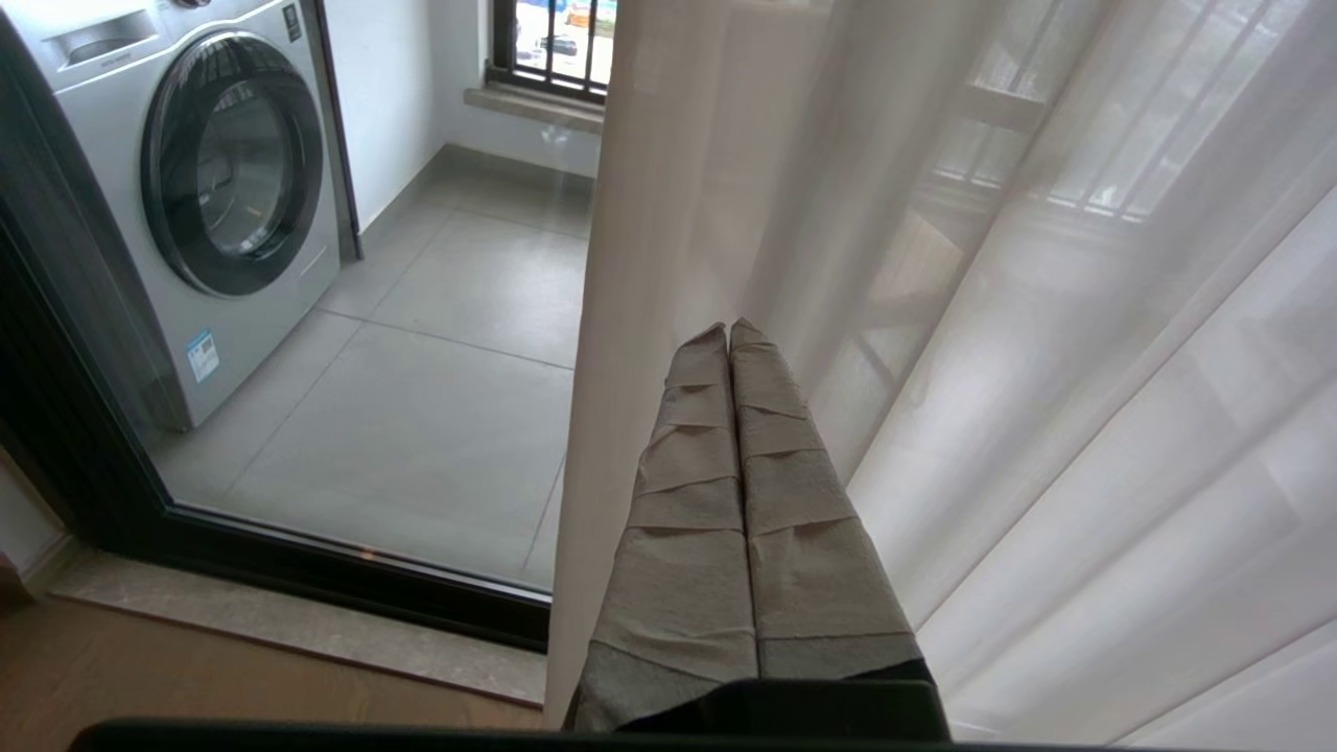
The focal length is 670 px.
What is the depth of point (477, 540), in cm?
128.5
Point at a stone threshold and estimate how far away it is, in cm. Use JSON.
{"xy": [272, 621], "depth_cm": 108.2}
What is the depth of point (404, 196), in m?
1.909
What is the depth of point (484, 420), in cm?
147.6
